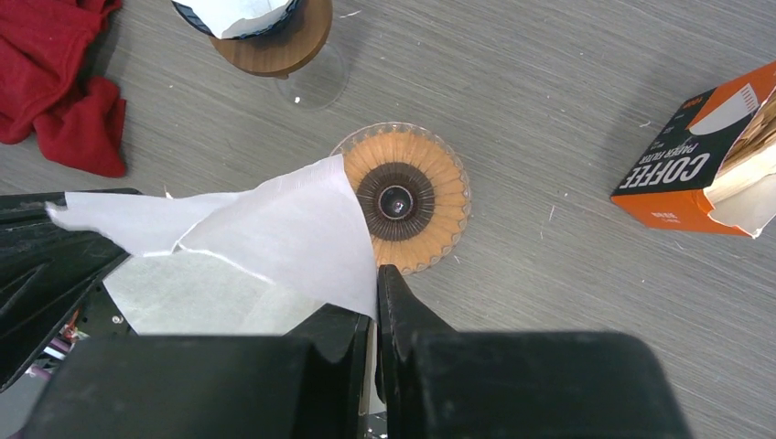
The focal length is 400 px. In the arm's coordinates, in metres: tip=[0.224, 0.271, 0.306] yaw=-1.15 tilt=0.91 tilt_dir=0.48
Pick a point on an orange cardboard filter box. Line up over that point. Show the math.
Orange cardboard filter box: pixel (658, 194)
Spot straight below the gripper: (398, 249)
Error right in the image ≈ 0.230 m
Error up in the image ≈ 0.051 m
Image right, in the arm's axes = (cos(yaw), sin(yaw)) = (cos(-1.15), sin(-1.15)) = (0.408, -0.913)
Image up, in the arm's axes = (-sin(yaw), cos(yaw)) = (0.913, 0.408)
Move = error right × image right + error up × image up = 0.230 × (0.408, -0.913) + 0.051 × (0.913, 0.408) = (0.140, -0.189) m
New position = tip + move = (0.224, 0.271) + (0.140, -0.189) = (0.364, 0.082) m
Distance to move = √(0.140² + (-0.189)²) = 0.235 m
Lined up to begin with (within 0.02 m)? 0.235 ≥ 0.02, so no
